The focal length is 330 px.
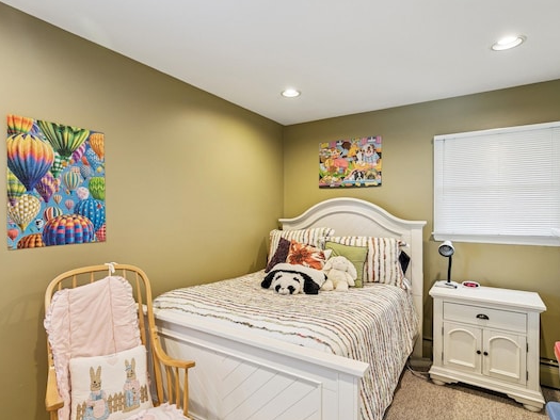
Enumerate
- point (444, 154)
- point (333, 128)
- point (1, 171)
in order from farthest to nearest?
point (333, 128) > point (444, 154) > point (1, 171)

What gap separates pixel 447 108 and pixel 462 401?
2470mm

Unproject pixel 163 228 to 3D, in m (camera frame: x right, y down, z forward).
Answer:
(-0.92, 0.15, 2.53)

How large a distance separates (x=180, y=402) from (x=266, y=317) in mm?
737

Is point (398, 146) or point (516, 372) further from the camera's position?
point (398, 146)

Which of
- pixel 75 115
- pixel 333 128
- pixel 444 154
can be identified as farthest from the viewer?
pixel 333 128

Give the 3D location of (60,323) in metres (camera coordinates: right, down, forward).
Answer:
(-1.09, 0.56, 1.58)

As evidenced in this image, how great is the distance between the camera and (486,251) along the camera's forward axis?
9.75 feet

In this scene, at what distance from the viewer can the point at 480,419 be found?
2.23 metres

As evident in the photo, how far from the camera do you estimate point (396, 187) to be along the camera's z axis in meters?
3.39

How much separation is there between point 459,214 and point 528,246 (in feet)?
1.86

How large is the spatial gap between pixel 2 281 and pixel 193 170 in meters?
1.53

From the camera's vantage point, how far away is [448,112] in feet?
10.3

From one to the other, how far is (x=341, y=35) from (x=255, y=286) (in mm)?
1944

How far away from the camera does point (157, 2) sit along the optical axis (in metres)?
1.68

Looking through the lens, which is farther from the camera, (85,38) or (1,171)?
(85,38)

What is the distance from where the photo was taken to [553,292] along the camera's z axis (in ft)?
8.93

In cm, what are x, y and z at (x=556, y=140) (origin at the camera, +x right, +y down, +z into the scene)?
(222, -56, 271)

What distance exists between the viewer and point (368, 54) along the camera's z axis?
2.28 metres

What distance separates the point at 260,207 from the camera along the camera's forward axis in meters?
3.67

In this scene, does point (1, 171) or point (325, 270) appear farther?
point (325, 270)

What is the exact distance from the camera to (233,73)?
2554mm

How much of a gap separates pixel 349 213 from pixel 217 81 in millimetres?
1849
